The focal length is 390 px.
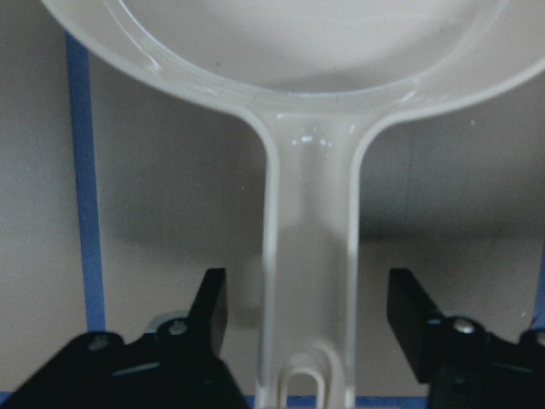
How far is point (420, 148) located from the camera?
195mm

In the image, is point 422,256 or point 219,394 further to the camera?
point 422,256

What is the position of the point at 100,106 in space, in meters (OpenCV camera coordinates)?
(-0.088, -0.049, 0.198)

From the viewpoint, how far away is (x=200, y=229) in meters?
0.20

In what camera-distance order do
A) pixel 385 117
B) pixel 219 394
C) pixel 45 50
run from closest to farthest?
1. pixel 219 394
2. pixel 385 117
3. pixel 45 50

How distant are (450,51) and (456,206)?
7.6 centimetres

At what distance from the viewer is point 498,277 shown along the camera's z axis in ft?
0.66

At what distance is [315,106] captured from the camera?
0.546 ft

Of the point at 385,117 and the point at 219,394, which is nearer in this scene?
the point at 219,394

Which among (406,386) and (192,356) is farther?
(406,386)

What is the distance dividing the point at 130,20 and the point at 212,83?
0.05m

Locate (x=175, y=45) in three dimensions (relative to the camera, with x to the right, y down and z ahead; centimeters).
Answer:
(-4.8, -7.5, 18.7)

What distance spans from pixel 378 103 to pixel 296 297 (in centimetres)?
8.9

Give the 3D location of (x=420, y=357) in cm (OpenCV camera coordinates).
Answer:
(4.2, 4.5, 11.6)

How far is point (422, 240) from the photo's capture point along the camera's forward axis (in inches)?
7.88

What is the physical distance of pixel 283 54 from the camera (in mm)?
189

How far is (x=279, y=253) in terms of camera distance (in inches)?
5.90

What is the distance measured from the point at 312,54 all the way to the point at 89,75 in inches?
4.36

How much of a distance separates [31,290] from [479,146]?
0.24 metres

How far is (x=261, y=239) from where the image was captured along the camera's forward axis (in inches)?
7.99

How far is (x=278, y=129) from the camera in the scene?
0.15 m

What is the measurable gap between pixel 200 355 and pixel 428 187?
0.14 m

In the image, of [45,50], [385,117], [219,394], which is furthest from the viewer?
[45,50]
